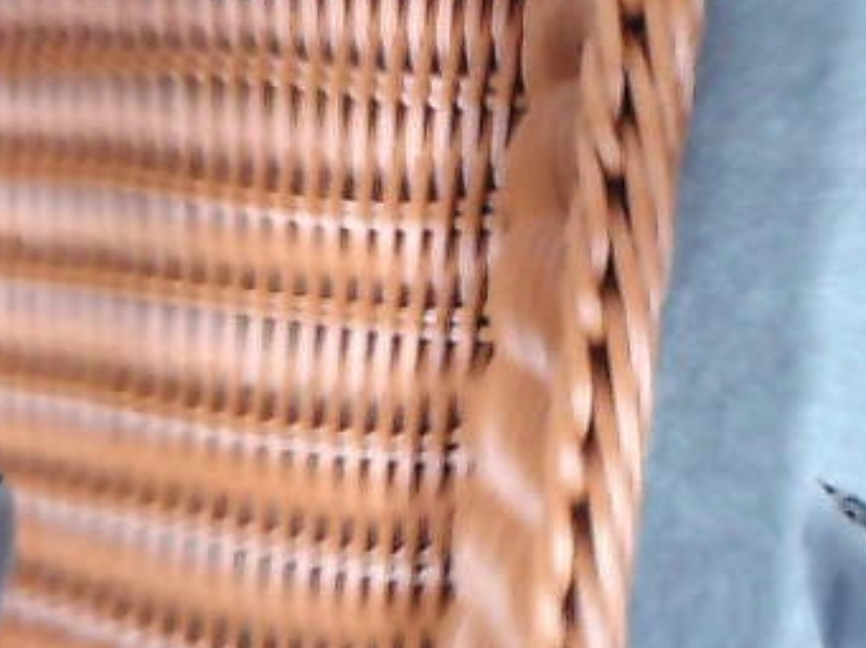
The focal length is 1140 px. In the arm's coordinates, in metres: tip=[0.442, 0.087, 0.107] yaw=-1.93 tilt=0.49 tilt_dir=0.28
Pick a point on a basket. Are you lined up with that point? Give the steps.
Basket: at (148, 87)
Spot straight below the gripper: (506, 464)
Error right in the picture ~ -0.081 m
Error up in the picture ~ 0.066 m
Picture right, in the arm's axes = (cos(yaw), sin(yaw)) = (cos(-1.93), sin(-1.93)) = (-0.352, -0.936)
Picture up, in the arm's axes = (-sin(yaw), cos(yaw)) = (0.936, -0.352)
Move = error right * picture right + error up * picture up = -0.081 * (-0.352, -0.936) + 0.066 * (0.936, -0.352) = (0.090, 0.053) m
Target = tip + move = (0.442, 0.087) + (0.090, 0.053) = (0.532, 0.140) m
Distance to move = sqrt(0.090**2 + 0.053**2) = 0.104 m
Lined up (within 0.02 m)? 0.104 >= 0.02, so no
